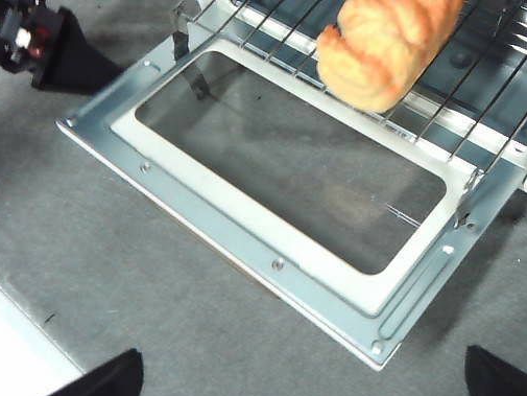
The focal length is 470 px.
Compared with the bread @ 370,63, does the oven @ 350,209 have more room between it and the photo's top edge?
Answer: yes
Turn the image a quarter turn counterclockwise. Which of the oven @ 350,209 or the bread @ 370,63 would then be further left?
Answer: the bread
